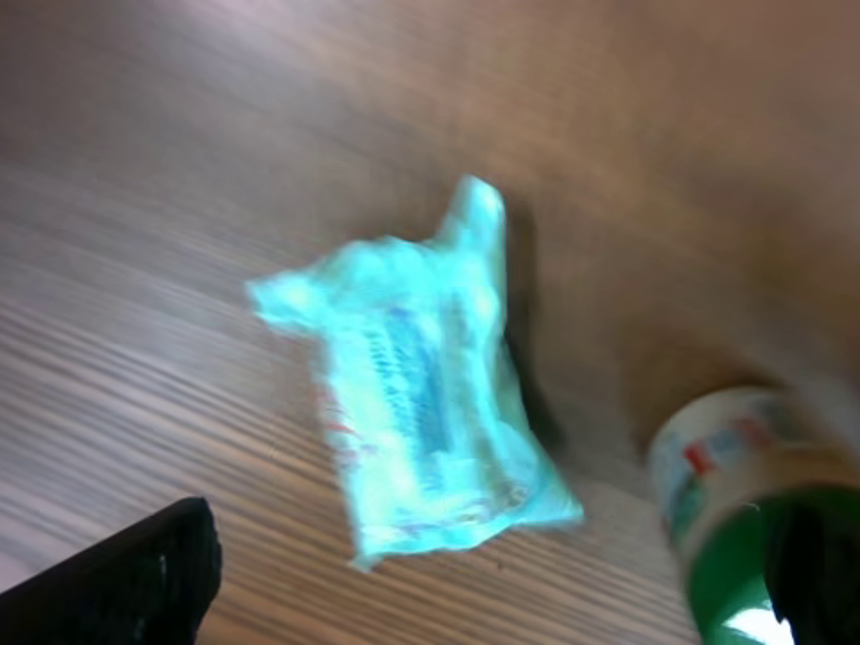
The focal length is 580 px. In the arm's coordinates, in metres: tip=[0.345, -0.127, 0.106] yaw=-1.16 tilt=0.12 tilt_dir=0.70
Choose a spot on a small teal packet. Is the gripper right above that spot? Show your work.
Small teal packet: at (448, 475)
Spot straight below the gripper: (507, 334)
Offset right in the picture ≈ -0.018 m
Offset up in the picture ≈ -0.050 m
Picture right, in the arm's axes = (cos(yaw), sin(yaw)) = (cos(-1.16), sin(-1.16)) = (0.399, -0.917)
Picture up, in the arm's axes = (-sin(yaw), cos(yaw)) = (0.917, 0.399)
Move = offset right × picture right + offset up × picture up = -0.018 × (0.399, -0.917) + (-0.050) × (0.917, 0.399) = (-0.053, -0.003) m
Target = tip + move = (0.345, -0.127) + (-0.053, -0.003) = (0.292, -0.130) m
Length of the move = √((-0.053)² + (-0.003)²) = 0.053 m
Lined up (within 0.02 m)? 0.053 ≥ 0.02, so no
